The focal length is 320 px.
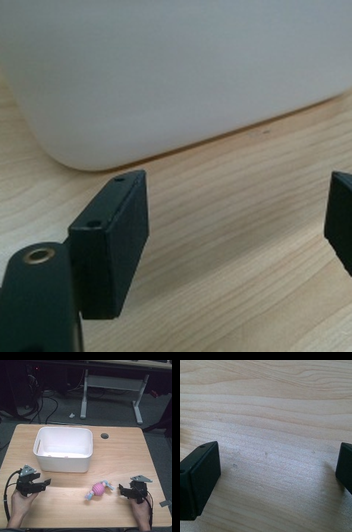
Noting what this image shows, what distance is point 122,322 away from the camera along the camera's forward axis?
0.154m

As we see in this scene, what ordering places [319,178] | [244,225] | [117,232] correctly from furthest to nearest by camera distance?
[319,178] → [244,225] → [117,232]

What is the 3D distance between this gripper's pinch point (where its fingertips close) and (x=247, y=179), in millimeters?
95

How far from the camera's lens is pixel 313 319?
0.159m

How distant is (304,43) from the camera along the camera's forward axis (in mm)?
166

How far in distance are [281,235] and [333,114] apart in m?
0.120

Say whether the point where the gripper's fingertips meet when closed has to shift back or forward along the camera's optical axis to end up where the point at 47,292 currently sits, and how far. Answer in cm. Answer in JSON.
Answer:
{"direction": "back", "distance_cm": 5.2}

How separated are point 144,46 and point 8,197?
0.116m

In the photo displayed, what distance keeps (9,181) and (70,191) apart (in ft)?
0.113

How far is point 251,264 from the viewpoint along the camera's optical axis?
0.567 ft

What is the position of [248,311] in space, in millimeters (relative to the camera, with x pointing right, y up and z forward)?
(37, -70, 160)

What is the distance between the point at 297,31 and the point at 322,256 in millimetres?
124

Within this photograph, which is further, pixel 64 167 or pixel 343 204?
pixel 64 167

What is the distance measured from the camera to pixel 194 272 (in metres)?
0.169

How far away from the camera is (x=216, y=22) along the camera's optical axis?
0.129 meters

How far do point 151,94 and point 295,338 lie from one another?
139 mm

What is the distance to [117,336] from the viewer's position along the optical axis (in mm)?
151

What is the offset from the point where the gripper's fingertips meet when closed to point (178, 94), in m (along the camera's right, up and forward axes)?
(-0.019, 0.048, 0.046)

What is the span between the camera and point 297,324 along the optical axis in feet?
0.517

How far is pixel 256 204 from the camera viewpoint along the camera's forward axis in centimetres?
19.3

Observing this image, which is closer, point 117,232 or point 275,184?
point 117,232

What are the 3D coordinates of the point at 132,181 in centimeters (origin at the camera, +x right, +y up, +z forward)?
(-1.3, -0.2, 9.7)

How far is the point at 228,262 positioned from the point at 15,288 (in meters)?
0.129

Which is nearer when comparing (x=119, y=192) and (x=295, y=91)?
(x=119, y=192)

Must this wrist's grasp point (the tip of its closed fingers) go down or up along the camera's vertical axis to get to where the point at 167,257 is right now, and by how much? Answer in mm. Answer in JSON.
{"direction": "down", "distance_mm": 36}

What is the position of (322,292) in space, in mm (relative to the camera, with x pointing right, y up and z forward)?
(80, -64, 167)

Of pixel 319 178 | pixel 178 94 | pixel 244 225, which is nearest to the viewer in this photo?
pixel 178 94
